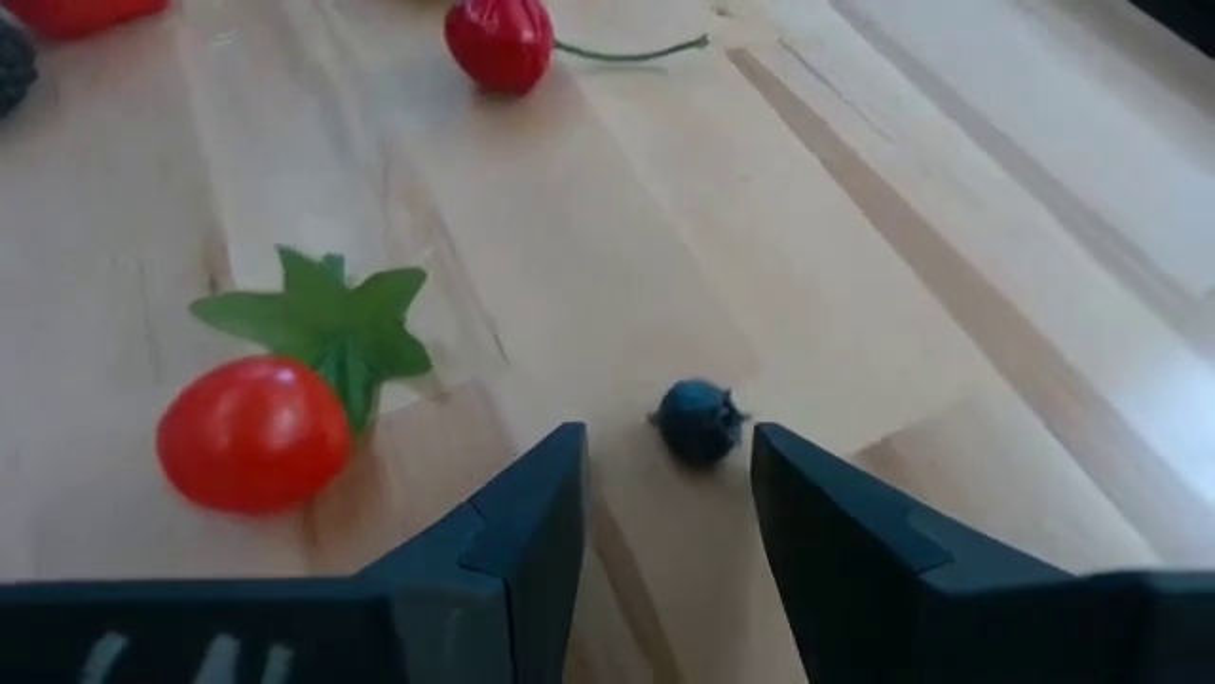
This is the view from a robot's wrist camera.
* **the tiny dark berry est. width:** 0.6 inches.
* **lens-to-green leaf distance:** 4.5 inches.
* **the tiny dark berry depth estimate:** 4.3 inches.
